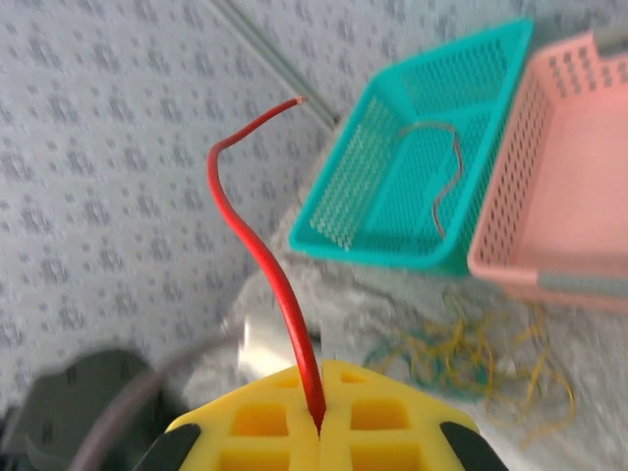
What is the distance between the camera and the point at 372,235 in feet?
1.942

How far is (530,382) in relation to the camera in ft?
1.145

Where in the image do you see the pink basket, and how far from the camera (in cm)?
(574, 216), 39.8 cm

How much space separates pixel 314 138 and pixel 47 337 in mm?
669

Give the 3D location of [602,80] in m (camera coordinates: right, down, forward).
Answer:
(0.329, -0.177, 0.431)

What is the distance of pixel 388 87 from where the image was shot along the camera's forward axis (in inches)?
25.06

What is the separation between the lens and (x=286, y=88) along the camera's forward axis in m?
0.867

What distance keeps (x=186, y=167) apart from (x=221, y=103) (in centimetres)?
15.2

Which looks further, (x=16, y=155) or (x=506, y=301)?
(x=16, y=155)

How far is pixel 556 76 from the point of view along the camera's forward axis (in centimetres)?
45.3

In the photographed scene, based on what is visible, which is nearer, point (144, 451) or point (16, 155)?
point (144, 451)

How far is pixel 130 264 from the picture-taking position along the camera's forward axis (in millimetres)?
704

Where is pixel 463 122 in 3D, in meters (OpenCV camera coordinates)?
(0.230, -0.174, 0.587)

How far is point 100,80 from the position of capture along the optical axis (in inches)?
25.52

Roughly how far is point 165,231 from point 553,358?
649 millimetres

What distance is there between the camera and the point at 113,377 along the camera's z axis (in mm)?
185

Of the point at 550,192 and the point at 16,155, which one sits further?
the point at 16,155

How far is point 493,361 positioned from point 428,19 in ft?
1.630

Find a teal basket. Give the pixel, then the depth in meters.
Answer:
(392,206), 0.597 meters

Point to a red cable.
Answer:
[262,246]
